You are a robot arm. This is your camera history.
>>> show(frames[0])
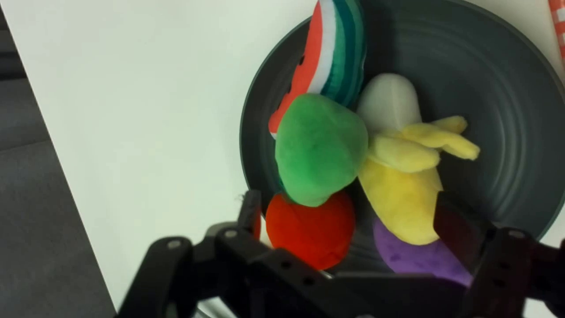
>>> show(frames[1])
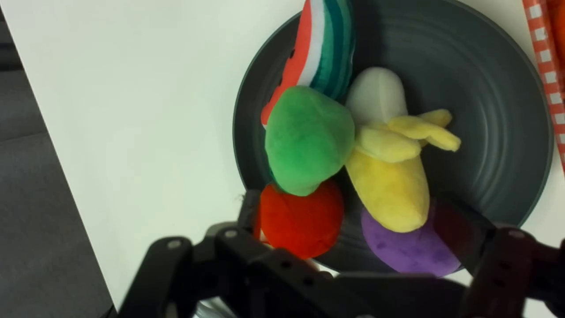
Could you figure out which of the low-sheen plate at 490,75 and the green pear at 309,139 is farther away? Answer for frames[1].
the low-sheen plate

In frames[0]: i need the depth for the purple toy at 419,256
about 24.1cm

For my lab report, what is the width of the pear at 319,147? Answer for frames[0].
about 5.7cm

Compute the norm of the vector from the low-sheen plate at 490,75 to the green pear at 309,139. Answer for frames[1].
about 14.6cm

